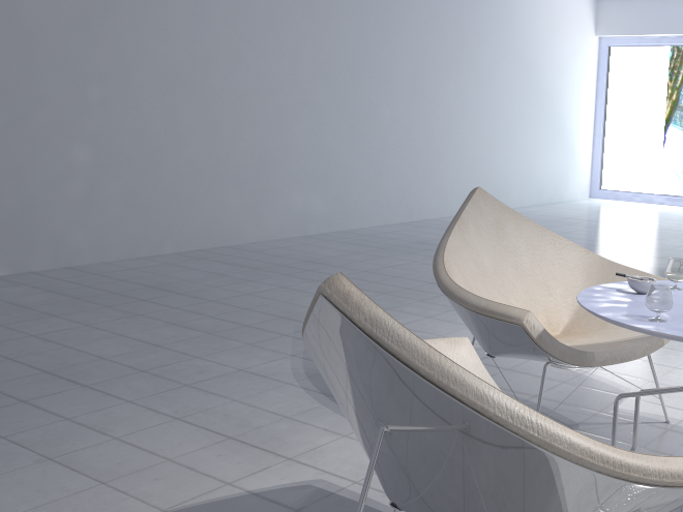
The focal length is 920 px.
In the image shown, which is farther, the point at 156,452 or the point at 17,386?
the point at 17,386

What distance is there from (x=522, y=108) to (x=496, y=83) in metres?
0.63

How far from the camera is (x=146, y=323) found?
4.33m

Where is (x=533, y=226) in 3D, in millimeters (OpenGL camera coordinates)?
(724, 113, -3439)

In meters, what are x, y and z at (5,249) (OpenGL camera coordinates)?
(-1.93, 0.04, -5.33)

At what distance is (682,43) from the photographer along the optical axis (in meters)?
10.5

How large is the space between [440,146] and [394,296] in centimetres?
384

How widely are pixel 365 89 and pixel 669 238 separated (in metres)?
2.92

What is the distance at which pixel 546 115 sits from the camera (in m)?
10.3

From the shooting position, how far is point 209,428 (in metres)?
2.98

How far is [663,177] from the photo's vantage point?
12.5 metres

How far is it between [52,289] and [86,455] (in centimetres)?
245

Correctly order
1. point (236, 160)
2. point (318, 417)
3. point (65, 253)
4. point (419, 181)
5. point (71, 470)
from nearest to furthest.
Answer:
point (71, 470) < point (318, 417) < point (65, 253) < point (236, 160) < point (419, 181)

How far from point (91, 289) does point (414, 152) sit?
13.3 feet

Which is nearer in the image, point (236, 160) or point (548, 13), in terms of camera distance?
point (236, 160)

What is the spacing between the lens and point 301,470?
2.67 m

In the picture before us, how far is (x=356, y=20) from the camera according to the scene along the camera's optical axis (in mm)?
7477

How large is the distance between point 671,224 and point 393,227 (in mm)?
2888

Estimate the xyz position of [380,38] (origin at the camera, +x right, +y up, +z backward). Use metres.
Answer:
(0.33, 1.86, -7.75)

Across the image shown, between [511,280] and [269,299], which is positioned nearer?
[511,280]

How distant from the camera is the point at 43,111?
5.39 m

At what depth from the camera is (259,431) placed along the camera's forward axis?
2964 millimetres

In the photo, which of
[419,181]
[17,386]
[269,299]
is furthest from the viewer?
[419,181]
